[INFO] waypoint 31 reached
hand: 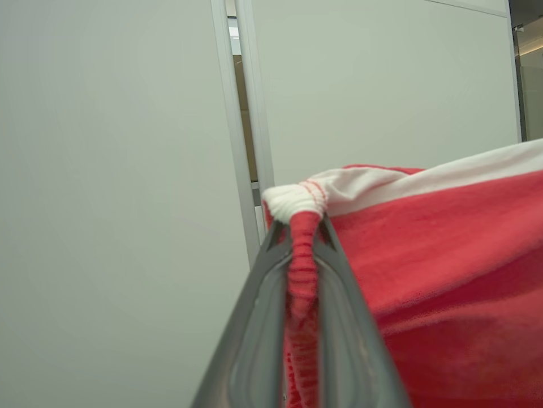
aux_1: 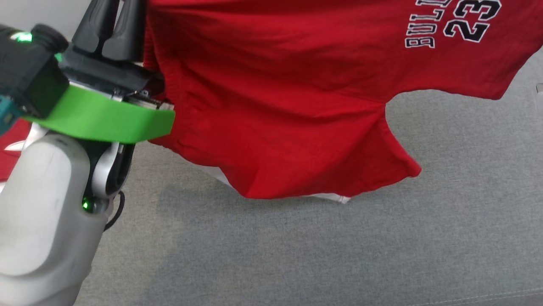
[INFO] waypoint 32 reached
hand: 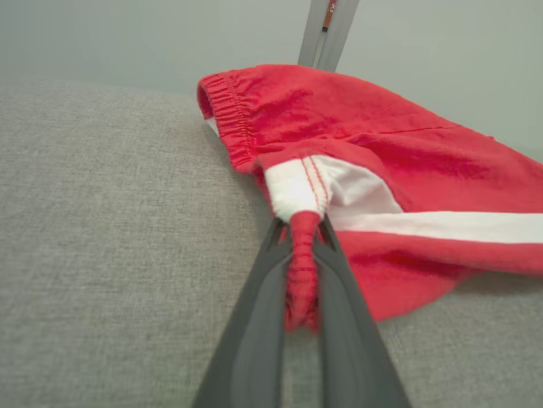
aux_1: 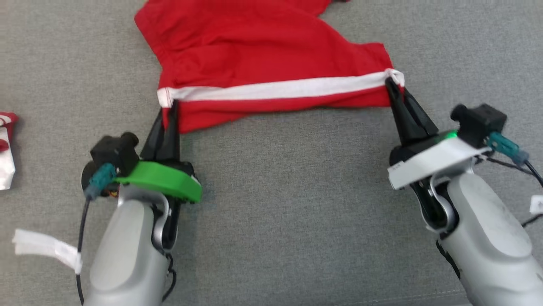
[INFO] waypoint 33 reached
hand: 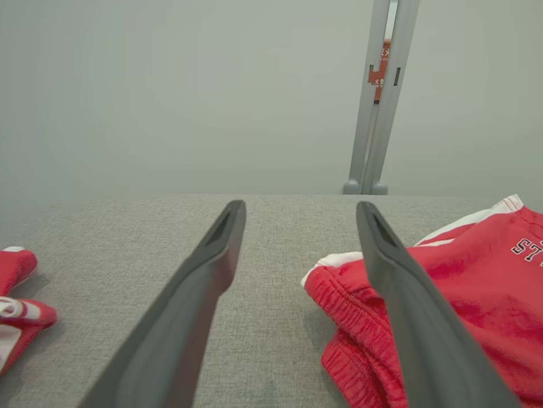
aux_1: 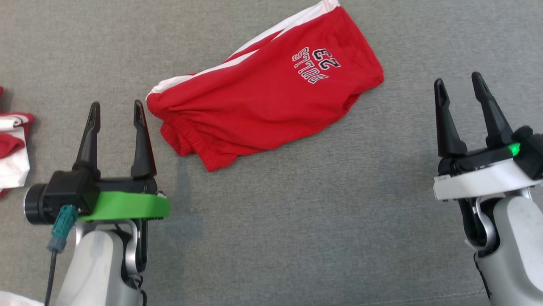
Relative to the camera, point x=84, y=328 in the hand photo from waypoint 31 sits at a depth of 55.1 centimeters.
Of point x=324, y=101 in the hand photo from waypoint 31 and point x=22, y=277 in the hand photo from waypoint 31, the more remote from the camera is point x=324, y=101 in the hand photo from waypoint 31.
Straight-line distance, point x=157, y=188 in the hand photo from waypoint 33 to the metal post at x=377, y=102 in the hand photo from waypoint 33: 55.2 centimeters.
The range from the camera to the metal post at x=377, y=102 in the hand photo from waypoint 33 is 56.6 centimeters.
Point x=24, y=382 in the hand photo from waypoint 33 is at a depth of 17.0 centimeters.
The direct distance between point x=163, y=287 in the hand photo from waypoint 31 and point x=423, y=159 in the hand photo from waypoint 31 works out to 74.4 centimeters.
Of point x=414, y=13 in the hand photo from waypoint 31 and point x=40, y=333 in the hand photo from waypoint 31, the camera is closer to point x=40, y=333 in the hand photo from waypoint 31.
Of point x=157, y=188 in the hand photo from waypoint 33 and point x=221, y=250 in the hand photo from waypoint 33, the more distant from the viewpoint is point x=157, y=188 in the hand photo from waypoint 33.
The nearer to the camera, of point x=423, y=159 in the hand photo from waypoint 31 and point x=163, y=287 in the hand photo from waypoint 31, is point x=163, y=287 in the hand photo from waypoint 31.
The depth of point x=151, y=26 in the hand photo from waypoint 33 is 51.0 centimeters.
